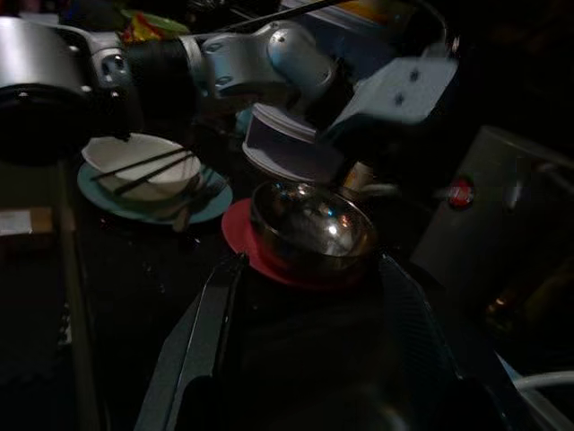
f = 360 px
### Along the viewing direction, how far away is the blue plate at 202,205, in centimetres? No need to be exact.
About 54 centimetres from the camera.

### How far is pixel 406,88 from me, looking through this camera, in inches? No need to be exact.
Close to 10 inches.

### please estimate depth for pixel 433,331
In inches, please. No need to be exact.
Roughly 3 inches from the viewpoint.

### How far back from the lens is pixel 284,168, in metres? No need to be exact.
Looks like 0.74 metres.

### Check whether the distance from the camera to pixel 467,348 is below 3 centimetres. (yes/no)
No.

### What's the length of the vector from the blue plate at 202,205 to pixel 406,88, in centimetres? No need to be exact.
~37 centimetres

